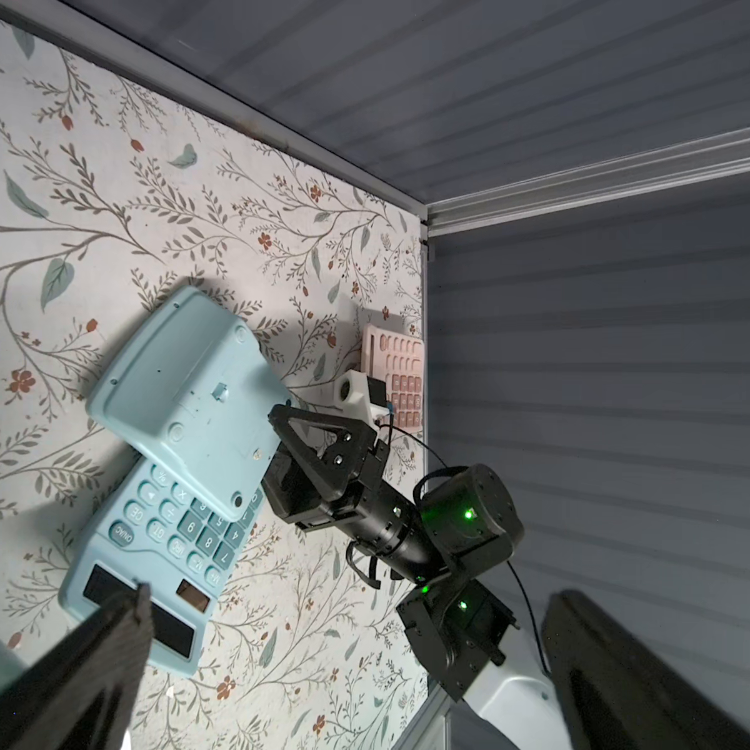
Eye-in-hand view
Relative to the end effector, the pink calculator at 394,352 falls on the right.
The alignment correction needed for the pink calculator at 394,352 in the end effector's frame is 6.7 cm right and 12.8 cm down.
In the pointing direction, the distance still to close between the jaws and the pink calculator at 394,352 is 42.0 cm.
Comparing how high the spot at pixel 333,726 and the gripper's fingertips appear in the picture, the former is lower.
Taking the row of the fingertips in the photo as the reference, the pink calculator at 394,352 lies above it.
